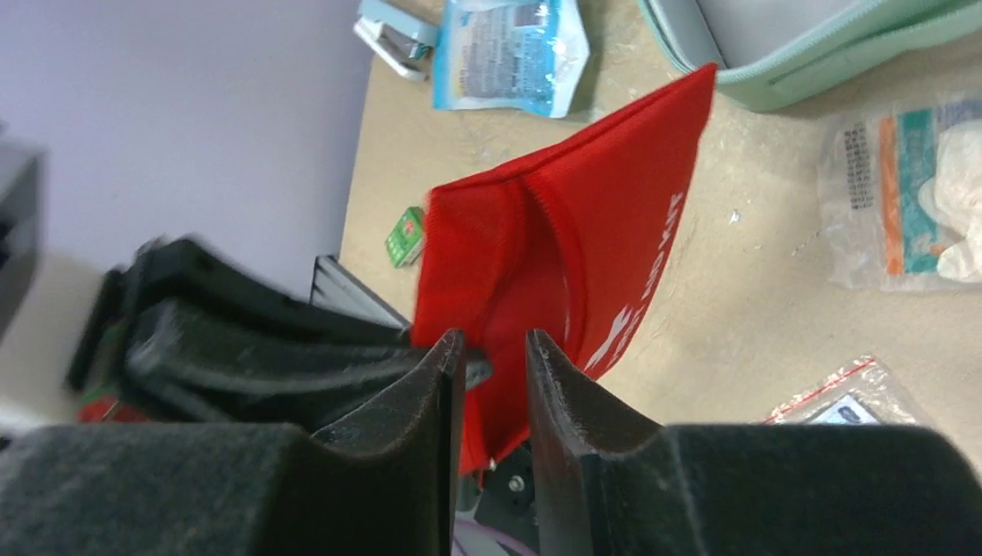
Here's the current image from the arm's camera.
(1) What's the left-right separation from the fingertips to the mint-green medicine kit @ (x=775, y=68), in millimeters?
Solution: Close to 122 mm to the right.
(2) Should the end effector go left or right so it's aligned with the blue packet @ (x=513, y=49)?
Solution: Easy: right.
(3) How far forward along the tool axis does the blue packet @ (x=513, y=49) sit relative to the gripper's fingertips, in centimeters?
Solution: Still 29.9 cm.
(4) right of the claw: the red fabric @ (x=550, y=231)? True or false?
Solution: true
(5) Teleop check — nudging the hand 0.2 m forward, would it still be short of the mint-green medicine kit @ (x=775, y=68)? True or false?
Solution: false
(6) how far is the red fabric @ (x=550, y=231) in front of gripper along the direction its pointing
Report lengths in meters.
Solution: Around 0.033 m forward.
